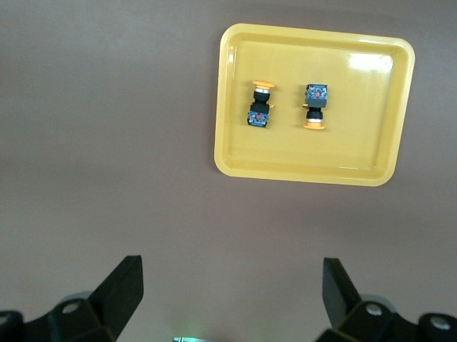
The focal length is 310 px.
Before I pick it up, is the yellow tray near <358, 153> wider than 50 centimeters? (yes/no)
no
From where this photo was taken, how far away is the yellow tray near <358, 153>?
58.6 centimeters
